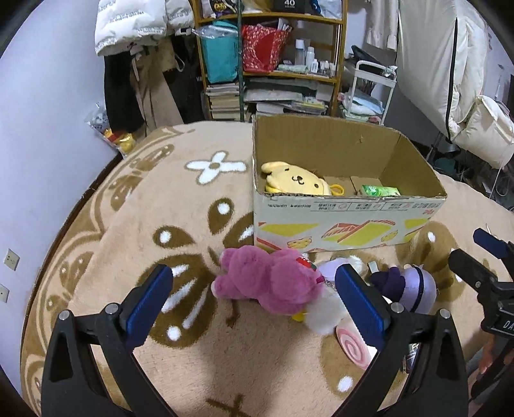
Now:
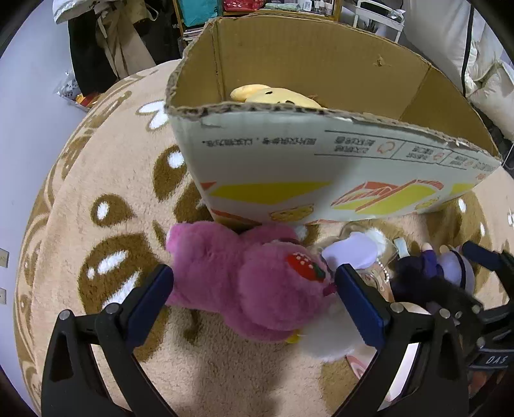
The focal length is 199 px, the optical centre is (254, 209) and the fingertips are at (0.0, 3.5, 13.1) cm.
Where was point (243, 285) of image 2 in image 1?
[273, 275]
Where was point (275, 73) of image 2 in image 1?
[291, 152]
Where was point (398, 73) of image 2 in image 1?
[376, 144]
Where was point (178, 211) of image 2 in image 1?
[225, 242]
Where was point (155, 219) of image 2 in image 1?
[209, 246]
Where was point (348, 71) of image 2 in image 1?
[339, 149]
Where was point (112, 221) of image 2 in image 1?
[175, 244]
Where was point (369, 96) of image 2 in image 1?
[355, 163]
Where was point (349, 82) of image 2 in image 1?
[340, 156]
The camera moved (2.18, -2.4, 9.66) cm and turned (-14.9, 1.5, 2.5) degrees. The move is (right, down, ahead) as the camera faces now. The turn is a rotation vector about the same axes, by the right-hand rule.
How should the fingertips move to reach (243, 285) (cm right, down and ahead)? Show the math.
Match in image 1: (273, 275)
Lens distortion: small
With the camera's turn undone = (273, 275) rotated by (14.9, -1.5, -2.5) degrees = (269, 220)
Shift in y = 220 - 285 = -65 px
Pixels from centre = 220 - 209 = 11 px
Depth = (focal length · move down - pixels from centre · move ahead) / shift = (199 · (-2.4) - 11 · 9.66) / (-65) = (-477.6 - 106.26) / (-65) = -583.86 / (-65) = 9.0 cm
Right of the camera ≈ -0.5 cm
Down from the camera ≈ 3.6 cm
From the fingertips = (right, down, depth) - fingertips = (-0.5, 3.6, 9.0) - (0.0, 3.5, 13.1) = (-0.5, 0.1, -4.1) cm
Would the fingertips close on that exact spot? maybe
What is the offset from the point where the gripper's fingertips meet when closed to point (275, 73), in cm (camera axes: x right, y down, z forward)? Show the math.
Match in image 1: (291, 152)
Lens distortion: too large to triangulate
Estimated depth ≈ 16.0 cm
Right of the camera ≈ 2.1 cm
Down from the camera ≈ -13.3 cm
From the fingertips = (right, down, depth) - fingertips = (2.1, -13.3, 16.0) - (0.0, 3.5, 13.1) = (2.1, -16.8, 2.9) cm
Would the fingertips close on that exact spot? no
